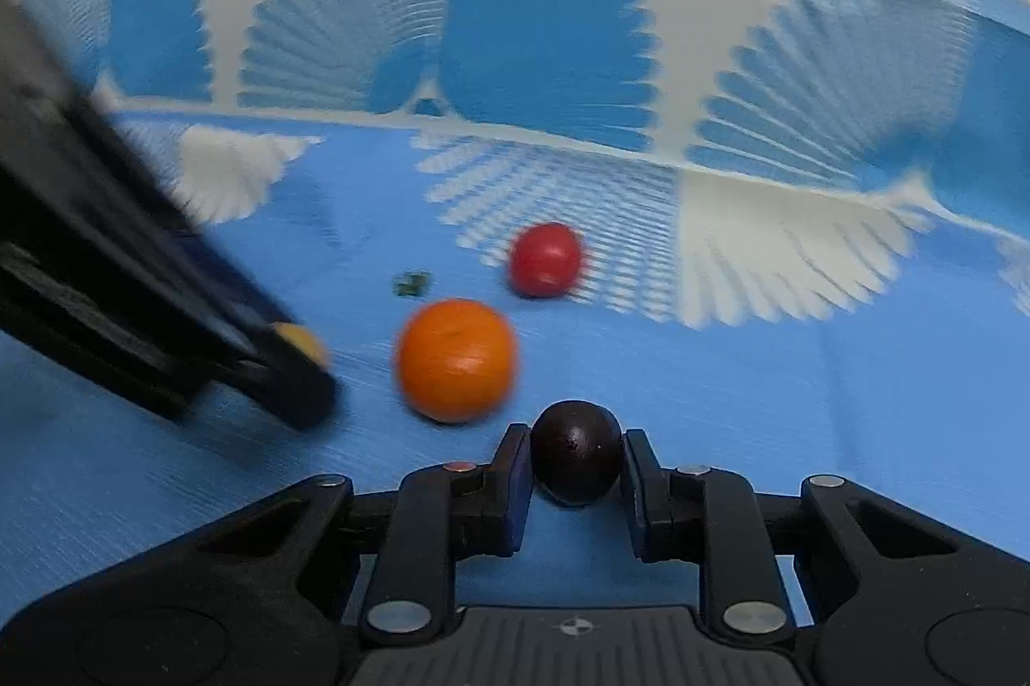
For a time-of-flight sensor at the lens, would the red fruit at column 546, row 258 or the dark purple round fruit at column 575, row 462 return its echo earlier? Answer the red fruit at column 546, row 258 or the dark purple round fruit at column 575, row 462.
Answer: The dark purple round fruit.
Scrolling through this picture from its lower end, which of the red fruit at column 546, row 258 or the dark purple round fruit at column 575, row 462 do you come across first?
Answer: The dark purple round fruit.
